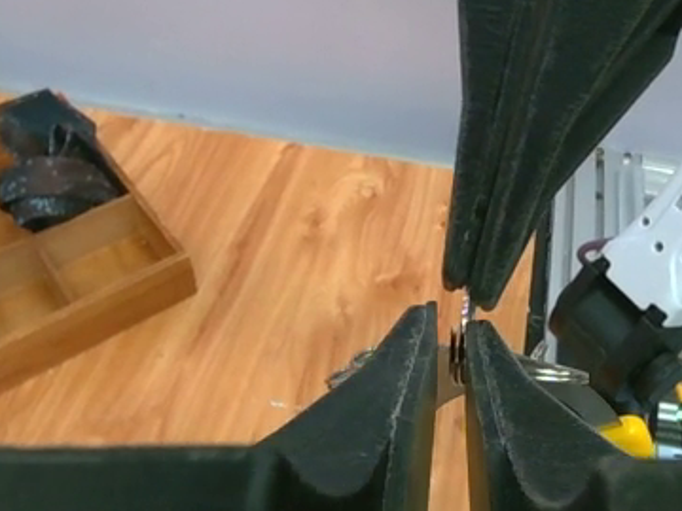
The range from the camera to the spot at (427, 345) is 12.2 cm.
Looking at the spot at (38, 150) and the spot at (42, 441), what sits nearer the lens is the spot at (42, 441).
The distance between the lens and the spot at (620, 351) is 44.0 cm.
